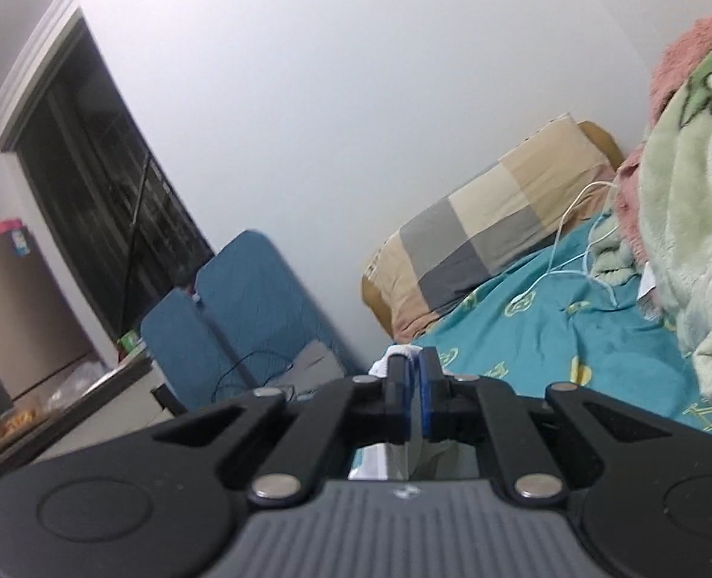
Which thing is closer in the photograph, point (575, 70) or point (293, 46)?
point (575, 70)

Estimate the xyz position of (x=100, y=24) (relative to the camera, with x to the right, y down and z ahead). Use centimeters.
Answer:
(-116.7, -110.4, 148.1)

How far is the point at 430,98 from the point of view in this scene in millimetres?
1240

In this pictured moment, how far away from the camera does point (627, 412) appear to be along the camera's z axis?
0.240ft

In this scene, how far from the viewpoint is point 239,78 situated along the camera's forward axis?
1.390 meters

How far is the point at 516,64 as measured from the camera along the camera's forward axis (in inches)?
44.73

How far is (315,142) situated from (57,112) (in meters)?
1.538

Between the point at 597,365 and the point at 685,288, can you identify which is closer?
the point at 685,288

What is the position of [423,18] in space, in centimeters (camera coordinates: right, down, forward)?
(18.6, -81.5, 117.3)

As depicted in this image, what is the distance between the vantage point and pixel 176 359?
1612 mm

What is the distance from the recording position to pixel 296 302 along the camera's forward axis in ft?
4.991

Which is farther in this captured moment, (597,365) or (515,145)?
(515,145)

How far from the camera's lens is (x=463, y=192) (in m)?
1.138

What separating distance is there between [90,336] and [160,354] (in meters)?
0.679

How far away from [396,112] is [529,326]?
84.2 centimetres

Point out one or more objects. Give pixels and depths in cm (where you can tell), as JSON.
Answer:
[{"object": "white garment", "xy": [380, 368]}, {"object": "white cable", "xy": [564, 270]}, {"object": "checked pillow", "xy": [492, 239], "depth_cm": 102.9}]

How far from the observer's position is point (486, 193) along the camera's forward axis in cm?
108.7

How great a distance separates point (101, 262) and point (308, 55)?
139.7 cm
